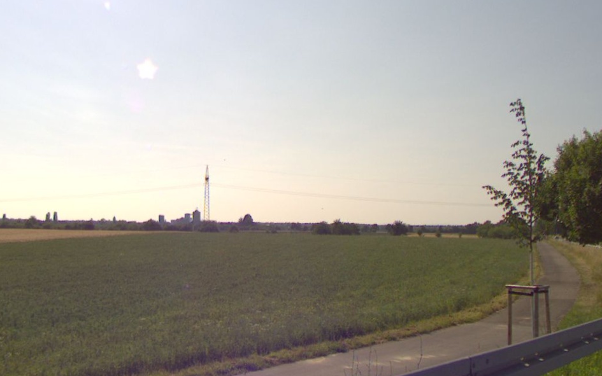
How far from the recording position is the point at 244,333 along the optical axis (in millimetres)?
18312

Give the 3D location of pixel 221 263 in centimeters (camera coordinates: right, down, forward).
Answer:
(-664, 608, 5241)

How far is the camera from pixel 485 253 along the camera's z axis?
76996 mm

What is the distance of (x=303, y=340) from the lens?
63.7 ft

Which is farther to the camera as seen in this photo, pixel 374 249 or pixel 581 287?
pixel 374 249

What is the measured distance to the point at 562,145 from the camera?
46411 mm

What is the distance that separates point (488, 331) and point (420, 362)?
24.5 feet

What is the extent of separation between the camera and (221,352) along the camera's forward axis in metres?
16.7

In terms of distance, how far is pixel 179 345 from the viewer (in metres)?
16.3

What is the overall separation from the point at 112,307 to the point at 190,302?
3.69m

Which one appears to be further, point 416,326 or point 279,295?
point 279,295

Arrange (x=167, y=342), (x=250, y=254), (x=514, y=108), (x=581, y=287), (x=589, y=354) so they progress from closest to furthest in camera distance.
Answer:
(x=589, y=354) < (x=514, y=108) < (x=167, y=342) < (x=581, y=287) < (x=250, y=254)

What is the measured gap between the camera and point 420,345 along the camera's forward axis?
20.5 meters

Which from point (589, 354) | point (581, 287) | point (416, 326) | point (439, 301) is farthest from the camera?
point (581, 287)

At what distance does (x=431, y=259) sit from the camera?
64918 mm

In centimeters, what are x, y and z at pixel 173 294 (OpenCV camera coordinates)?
(-561, 457, 2742)

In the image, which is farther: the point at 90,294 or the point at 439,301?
the point at 439,301

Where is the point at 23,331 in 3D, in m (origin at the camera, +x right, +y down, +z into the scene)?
(-7.93, 3.97, 16.94)

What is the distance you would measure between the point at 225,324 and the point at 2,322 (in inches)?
284

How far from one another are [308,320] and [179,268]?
28295 millimetres

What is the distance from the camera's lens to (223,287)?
33.0 metres

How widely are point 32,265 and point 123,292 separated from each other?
2283cm

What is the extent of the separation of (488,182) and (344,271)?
32444mm
